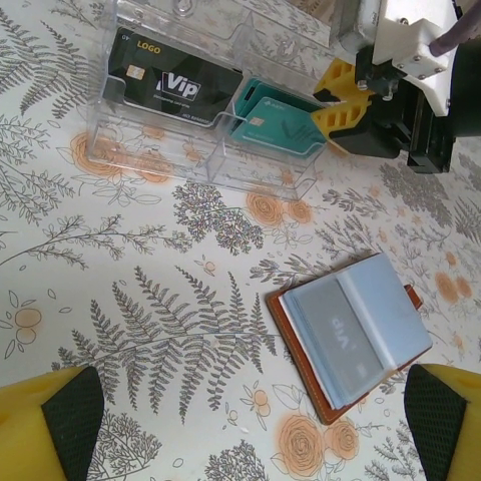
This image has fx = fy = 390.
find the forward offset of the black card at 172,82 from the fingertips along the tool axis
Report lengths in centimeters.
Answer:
It's 23.2 centimeters.
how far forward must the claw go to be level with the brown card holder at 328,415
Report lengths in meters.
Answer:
It's 0.130 meters.
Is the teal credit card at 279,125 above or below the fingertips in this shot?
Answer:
In the shot, the teal credit card at 279,125 is above the fingertips.
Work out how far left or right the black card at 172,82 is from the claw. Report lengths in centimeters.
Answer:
From here, 5.5 centimeters left.
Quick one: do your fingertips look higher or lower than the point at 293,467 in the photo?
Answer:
The fingertips are higher in the photo.
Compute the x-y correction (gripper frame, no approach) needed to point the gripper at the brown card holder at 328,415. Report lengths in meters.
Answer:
In the gripper frame, pointing the fingers straight at the brown card holder at 328,415 calls for a shift of 0.058 meters right and 0.166 meters down.
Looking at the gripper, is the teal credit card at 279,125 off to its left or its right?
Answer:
Right, as far as I can tell.
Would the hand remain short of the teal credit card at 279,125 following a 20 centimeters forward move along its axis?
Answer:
Yes
